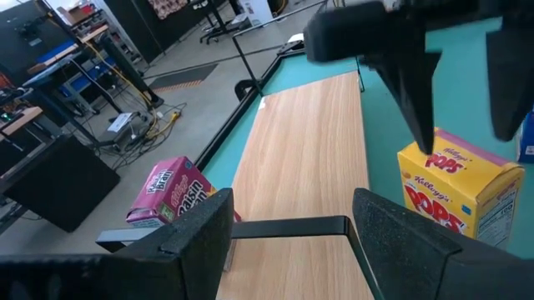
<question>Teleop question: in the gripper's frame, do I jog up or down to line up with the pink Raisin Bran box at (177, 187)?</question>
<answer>Down</answer>
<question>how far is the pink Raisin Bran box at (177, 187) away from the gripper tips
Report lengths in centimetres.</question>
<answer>Approximately 17.9 cm</answer>
